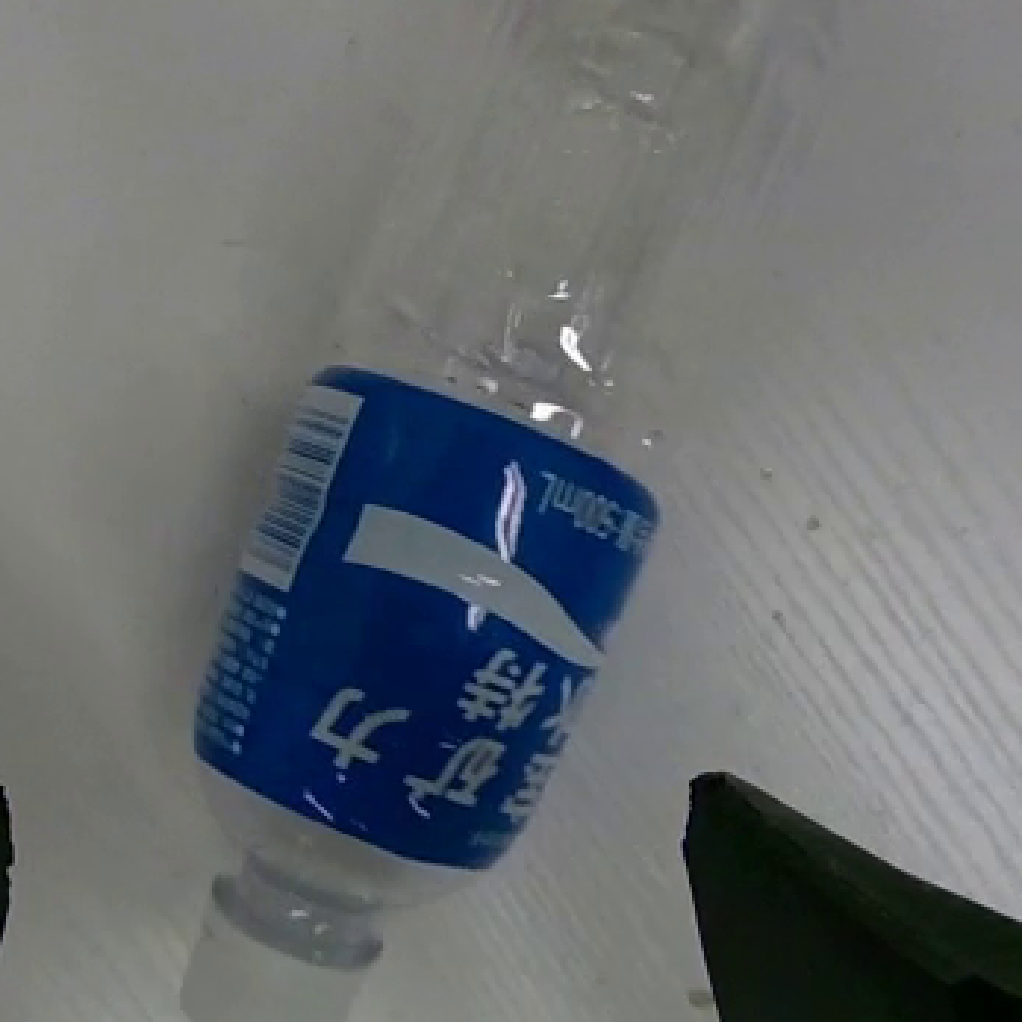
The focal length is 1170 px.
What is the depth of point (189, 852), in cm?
23.9
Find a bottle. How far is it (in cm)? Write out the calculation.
Pixel: (446, 555)
Opposite edges: (298, 402), (652, 532)
Apparent size = √((652 − 298)² + (532 − 402)²) = 377 px
Actual size ≈ 6.1 cm
Distance = focal length × actual size ÷ apparent size = 1170 × 6.1 ÷ 377 = 18.9 cm
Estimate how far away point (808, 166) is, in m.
0.229
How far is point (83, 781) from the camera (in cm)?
24.0
